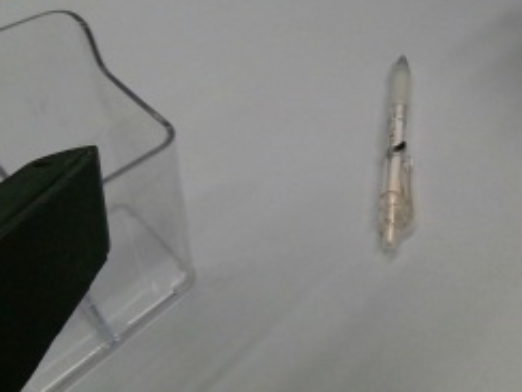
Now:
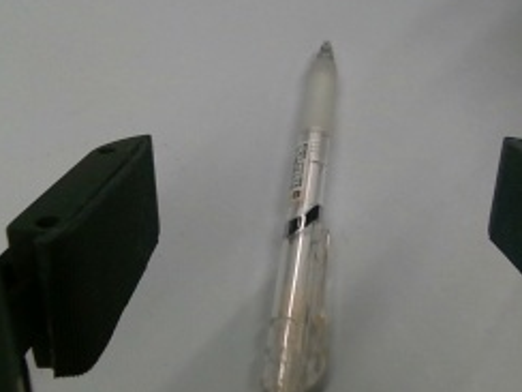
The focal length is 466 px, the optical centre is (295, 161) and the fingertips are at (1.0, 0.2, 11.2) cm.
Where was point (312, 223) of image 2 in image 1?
[401, 150]
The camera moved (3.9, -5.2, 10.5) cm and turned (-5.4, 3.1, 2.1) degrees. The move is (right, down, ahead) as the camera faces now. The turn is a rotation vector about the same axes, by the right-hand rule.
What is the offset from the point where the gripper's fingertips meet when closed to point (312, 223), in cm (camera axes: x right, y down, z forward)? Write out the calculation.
Same point in image 1: (401, 150)
Lens distortion: small
With the camera's turn undone = (401, 150) rotated by (5.4, -3.1, -2.1) degrees = (374, 103)
Shift in y = 103 - 223 = -120 px
Pixels from centre = 103 - 161 = -58 px
Depth = (focal length * move down - pixels from centre * move ahead) / shift = (466 * (-5.2) - (-58) * 10.5) / (-120) = (-2423.2 - (-609)) / (-120) = -1814.2 / (-120) = 15.1 cm
Right of the camera = (x - centre x) * depth / focal length = (312 - 295) * 15.1 / 466 = 0.6 cm
Down from the camera = (y - centre y) * depth / focal length = (223 - 161) * 15.1 / 466 = 2.0 cm
Offset = (right, down, depth) - fingertips = (0.6, 2.0, 15.1) - (1.0, 0.2, 11.2) = (-0.4, 1.8, 3.9) cm
Would closing now pinch that exact spot? no
